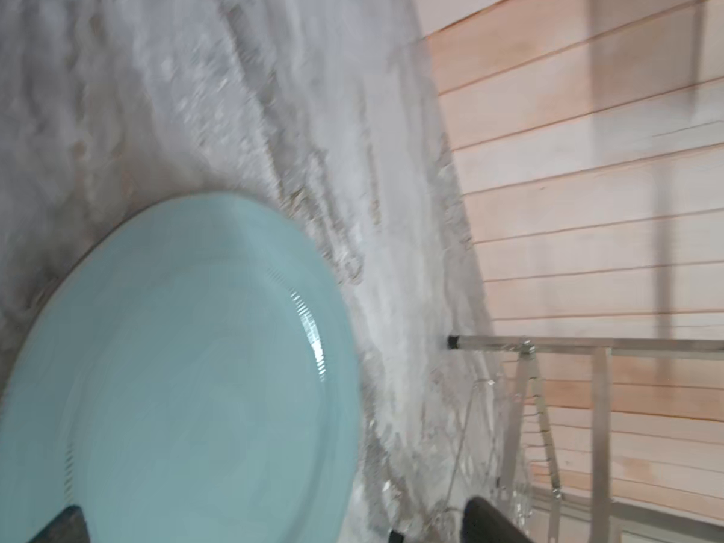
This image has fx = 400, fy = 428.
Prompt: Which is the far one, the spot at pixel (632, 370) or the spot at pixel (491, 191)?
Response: The spot at pixel (632, 370)

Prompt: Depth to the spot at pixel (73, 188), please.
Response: ~14.2 cm

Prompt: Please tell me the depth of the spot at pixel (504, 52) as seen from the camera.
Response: ~51.2 cm

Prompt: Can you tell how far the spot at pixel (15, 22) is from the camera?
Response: ~12.9 cm

